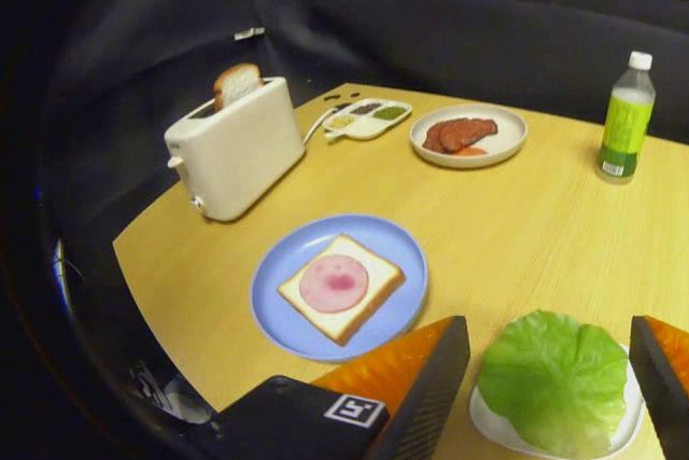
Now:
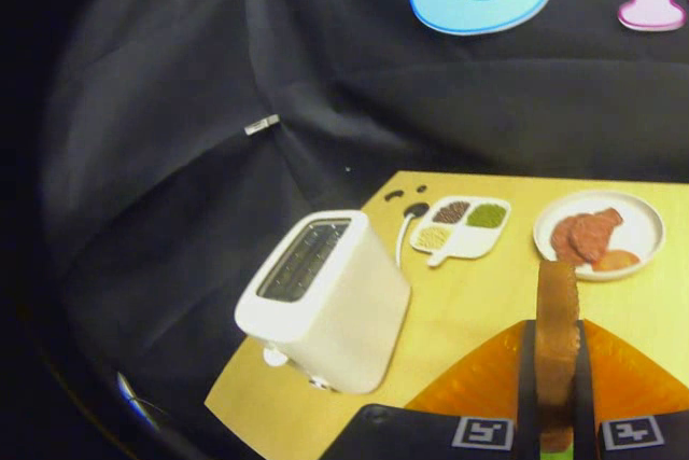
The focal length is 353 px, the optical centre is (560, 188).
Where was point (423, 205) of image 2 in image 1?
[349, 103]
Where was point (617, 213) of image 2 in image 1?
[494, 124]
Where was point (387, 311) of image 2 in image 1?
[274, 161]
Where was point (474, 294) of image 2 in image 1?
[346, 166]
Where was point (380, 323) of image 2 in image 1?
[265, 167]
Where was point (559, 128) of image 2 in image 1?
[475, 58]
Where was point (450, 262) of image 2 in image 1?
[344, 140]
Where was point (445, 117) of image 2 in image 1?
[389, 42]
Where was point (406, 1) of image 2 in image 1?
out of view
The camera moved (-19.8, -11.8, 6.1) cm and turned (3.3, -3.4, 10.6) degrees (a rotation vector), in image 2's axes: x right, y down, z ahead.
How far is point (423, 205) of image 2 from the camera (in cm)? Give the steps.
Same point in image 1: (349, 103)
Lens distortion: too large to triangulate
Depth ≈ 67.0 cm
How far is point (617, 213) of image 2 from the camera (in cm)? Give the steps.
Same point in image 1: (494, 124)
Lens distortion: too large to triangulate
Depth ≈ 57.7 cm
